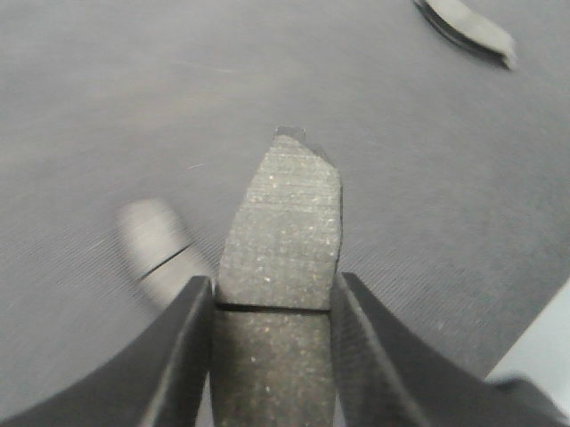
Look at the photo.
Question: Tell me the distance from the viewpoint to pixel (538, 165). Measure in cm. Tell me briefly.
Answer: Approximately 34.5 cm.

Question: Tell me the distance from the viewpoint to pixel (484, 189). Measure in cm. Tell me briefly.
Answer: Approximately 33.4 cm.

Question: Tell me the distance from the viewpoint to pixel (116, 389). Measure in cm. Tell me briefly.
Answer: Approximately 7.1 cm.

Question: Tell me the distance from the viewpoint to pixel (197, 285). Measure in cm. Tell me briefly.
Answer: Approximately 11.5 cm.

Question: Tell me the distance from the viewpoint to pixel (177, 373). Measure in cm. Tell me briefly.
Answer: Approximately 8.0 cm.

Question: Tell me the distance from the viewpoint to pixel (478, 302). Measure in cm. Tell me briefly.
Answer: Approximately 29.5 cm.

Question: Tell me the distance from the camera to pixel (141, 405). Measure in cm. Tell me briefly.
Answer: Roughly 6.6 cm from the viewpoint.

